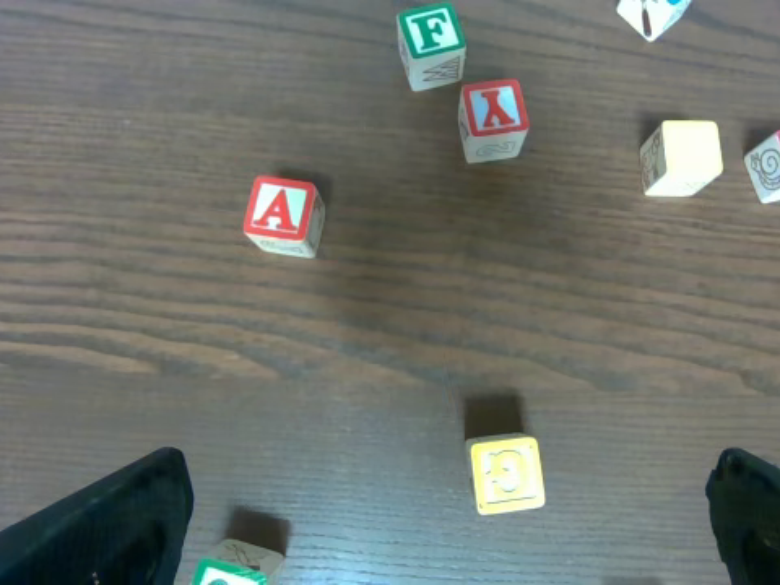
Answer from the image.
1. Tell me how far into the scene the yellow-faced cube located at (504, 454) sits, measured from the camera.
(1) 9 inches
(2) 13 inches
1
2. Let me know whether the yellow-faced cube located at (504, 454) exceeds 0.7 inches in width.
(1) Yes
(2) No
1
